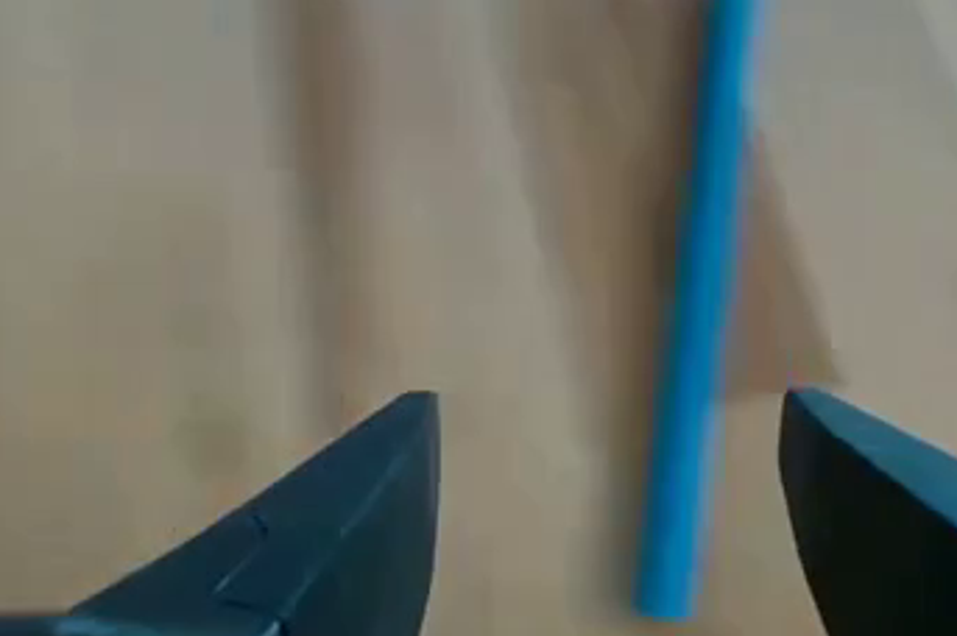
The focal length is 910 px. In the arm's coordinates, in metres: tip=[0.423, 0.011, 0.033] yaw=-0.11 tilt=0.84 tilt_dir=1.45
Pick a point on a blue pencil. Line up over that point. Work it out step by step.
Blue pencil: pixel (721, 132)
Spot straight below the gripper: (601, 501)
Gap right in the image: about 0.025 m
Gap up in the image: about 0.068 m
Image right, in the arm's axes = (cos(yaw), sin(yaw)) = (cos(-0.11), sin(-0.11)) = (0.994, -0.110)
Image up, in the arm's axes = (-sin(yaw), cos(yaw)) = (0.110, 0.994)
Move = gap right * image right + gap up * image up = 0.025 * (0.994, -0.110) + 0.068 * (0.110, 0.994) = (0.032, 0.065) m
Target = tip + move = (0.423, 0.011) + (0.032, 0.065) = (0.455, 0.076) m
Length of the move = sqrt(0.032^2 + 0.065^2) = 0.072 m
Lined up to begin with (within 0.02 m)? 0.072 >= 0.02, so no
